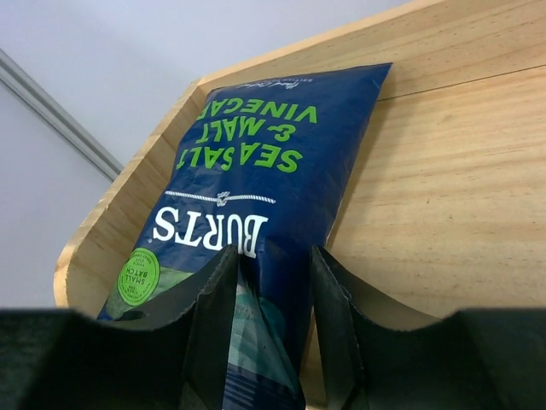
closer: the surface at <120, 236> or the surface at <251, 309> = The surface at <251, 309>
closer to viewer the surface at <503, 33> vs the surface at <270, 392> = The surface at <270, 392>
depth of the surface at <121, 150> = 610mm
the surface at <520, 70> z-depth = 183mm
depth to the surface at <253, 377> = 121mm
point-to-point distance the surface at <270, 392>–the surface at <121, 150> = 592mm
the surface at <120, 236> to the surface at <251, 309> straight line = 114mm
